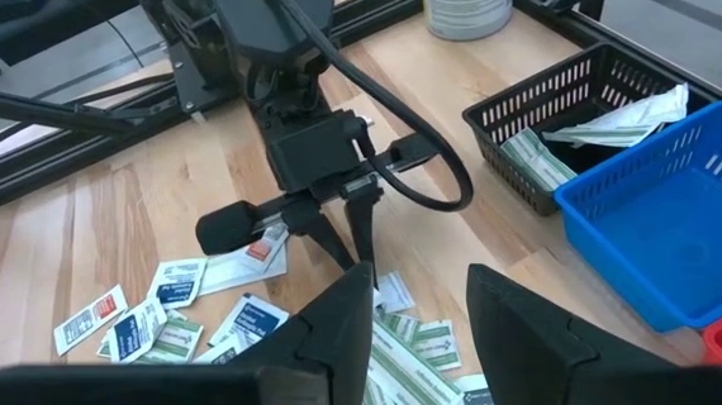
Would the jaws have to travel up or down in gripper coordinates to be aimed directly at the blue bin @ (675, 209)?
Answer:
Down
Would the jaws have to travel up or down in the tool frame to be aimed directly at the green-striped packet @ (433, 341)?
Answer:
Down
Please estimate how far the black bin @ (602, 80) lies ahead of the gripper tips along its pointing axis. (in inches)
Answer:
About 11.7 in
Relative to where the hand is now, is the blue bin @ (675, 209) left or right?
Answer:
Right
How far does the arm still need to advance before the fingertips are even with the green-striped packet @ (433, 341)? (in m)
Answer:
About 0.145 m
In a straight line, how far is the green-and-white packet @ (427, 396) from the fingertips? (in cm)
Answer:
About 19.4 cm
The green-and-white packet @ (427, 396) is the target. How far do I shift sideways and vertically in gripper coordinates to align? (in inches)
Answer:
0.8 in to the right, 6.2 in down
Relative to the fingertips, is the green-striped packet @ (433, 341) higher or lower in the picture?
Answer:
Lower
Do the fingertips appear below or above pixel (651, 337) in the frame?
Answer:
Above
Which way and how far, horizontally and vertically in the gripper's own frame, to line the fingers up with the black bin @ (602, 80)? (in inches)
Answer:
7.6 in to the right, 1.3 in up
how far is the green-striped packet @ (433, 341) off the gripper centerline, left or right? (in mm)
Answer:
26 mm to the right
